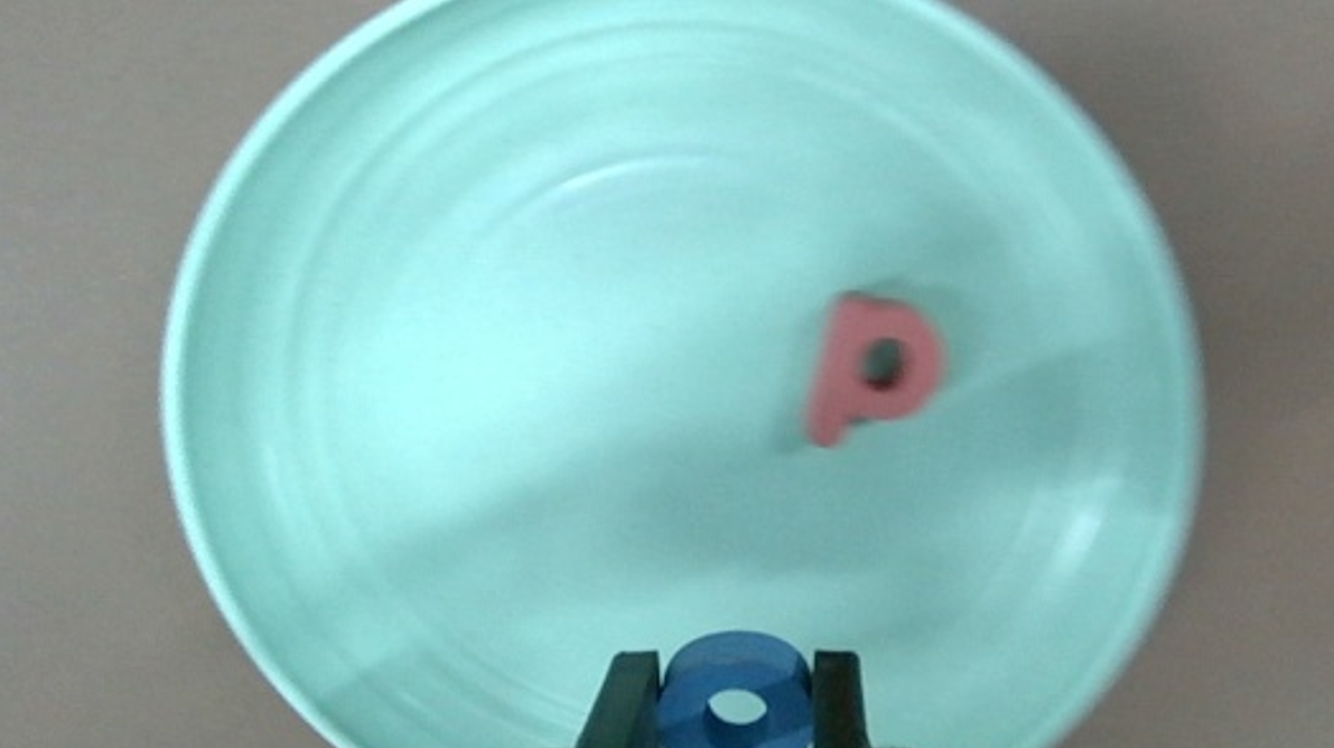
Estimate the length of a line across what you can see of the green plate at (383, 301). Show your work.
True size ≈ 19.2 cm
Edge pixels: (163, 383), (1197, 358)
Size in the image = sqrt((1197 - 163)^2 + (383 - 358)^2) = 1034 px
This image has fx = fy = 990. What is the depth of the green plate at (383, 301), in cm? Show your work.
Depth = focal length * true size / size in the image = 990 * 19.2 / 1034 = 18.4 cm
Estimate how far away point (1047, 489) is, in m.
0.207
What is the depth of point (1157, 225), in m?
0.203
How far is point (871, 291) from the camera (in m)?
0.200
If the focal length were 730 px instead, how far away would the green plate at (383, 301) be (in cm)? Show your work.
Depth = focal length * true size / size in the image = 730 * 19.2 / 1034 = 13.6 cm
